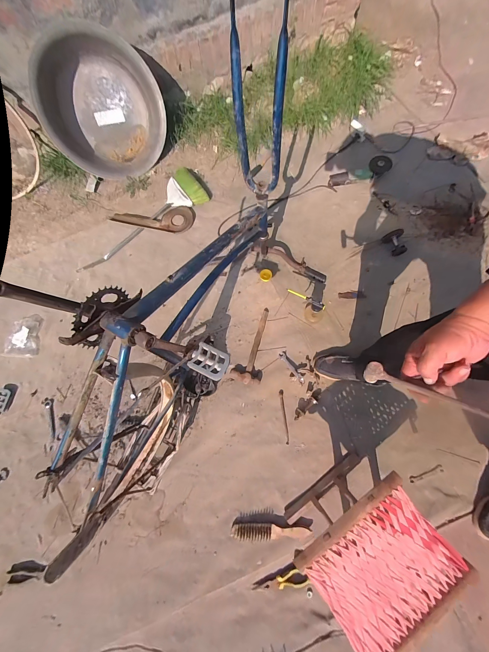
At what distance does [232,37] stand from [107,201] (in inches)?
46.68

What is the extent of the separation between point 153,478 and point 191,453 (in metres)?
0.160

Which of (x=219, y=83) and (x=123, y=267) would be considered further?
(x=219, y=83)

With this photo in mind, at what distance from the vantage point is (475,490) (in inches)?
32.08

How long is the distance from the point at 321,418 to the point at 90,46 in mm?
1959

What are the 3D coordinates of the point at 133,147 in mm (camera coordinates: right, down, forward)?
(-645, -1039, 1459)

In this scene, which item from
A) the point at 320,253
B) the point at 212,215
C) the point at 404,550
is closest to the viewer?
the point at 404,550

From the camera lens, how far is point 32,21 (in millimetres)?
1071

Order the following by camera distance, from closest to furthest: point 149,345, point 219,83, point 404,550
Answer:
1. point 149,345
2. point 404,550
3. point 219,83

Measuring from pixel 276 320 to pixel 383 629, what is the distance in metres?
0.872

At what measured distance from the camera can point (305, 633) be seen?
0.742 m

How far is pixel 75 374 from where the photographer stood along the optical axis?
106.3 cm

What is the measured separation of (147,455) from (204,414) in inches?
9.41

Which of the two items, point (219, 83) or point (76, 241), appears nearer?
point (76, 241)

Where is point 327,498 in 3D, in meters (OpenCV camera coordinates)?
(0.281, 0.584, 0.849)

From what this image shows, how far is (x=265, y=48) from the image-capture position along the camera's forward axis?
4.927ft

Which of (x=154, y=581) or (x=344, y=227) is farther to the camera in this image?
(x=344, y=227)

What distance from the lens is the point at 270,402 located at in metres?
0.977

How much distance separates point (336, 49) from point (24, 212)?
2063mm

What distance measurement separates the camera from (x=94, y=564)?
2.688 ft

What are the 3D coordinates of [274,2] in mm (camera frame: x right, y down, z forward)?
(164, -1755, 1361)

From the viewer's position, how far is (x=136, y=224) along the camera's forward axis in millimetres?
1278

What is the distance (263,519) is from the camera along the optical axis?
2.770 ft
